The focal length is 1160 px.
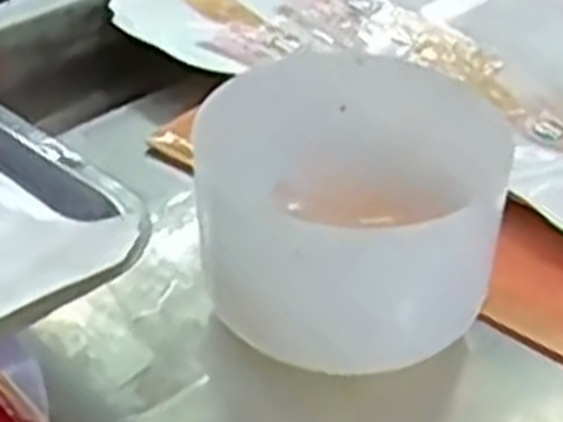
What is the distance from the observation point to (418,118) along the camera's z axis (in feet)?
1.608

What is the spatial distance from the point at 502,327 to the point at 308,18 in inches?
9.96

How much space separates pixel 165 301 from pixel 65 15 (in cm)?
21.5

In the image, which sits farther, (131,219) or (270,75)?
(270,75)

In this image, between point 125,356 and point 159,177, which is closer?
point 125,356

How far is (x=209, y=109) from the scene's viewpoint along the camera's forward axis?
1.677 feet

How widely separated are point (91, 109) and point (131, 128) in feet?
0.232

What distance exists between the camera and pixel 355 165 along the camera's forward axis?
0.511 meters

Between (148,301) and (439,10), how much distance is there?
0.314 meters

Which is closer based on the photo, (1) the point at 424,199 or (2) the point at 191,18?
(1) the point at 424,199

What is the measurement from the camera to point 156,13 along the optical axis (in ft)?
2.107

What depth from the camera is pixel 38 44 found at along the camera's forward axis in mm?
620

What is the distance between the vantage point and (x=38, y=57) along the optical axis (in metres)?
0.620

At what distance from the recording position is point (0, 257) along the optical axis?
1.409 feet

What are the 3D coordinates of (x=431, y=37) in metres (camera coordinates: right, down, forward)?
(0.085, -0.099, 0.659)

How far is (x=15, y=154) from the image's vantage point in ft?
1.551

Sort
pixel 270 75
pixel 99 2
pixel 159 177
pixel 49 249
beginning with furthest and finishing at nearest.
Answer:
pixel 99 2 → pixel 159 177 → pixel 270 75 → pixel 49 249

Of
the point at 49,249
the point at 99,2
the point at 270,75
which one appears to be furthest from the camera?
the point at 99,2

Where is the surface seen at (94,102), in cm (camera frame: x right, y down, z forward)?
(-10.8, -6.3, 66.6)

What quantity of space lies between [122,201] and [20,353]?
7.5cm

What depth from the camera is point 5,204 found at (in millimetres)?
457

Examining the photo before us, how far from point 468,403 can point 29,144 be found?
205 millimetres

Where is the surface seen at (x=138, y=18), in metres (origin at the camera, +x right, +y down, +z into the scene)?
(-0.079, -0.106, 0.633)
